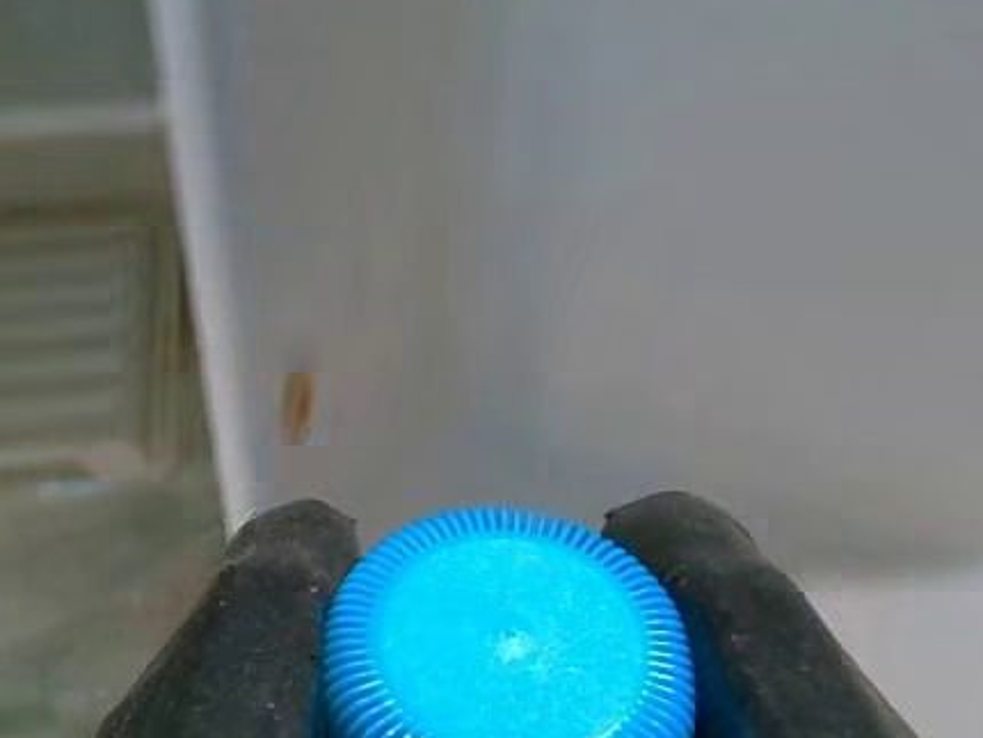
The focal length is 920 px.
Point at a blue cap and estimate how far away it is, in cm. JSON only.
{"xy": [506, 675], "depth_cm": 7.1}
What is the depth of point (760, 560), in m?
0.078
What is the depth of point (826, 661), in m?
0.067
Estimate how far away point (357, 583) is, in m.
0.077
